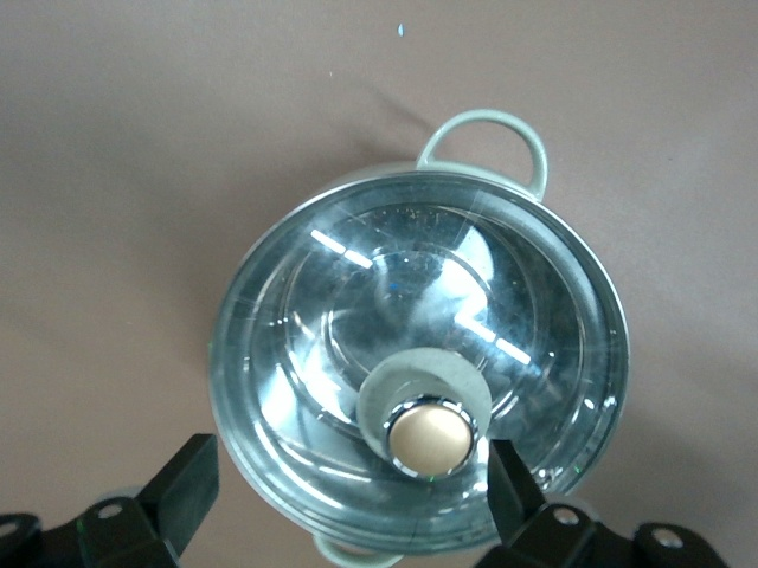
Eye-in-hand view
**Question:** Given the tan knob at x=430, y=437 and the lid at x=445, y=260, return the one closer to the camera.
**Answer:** the tan knob

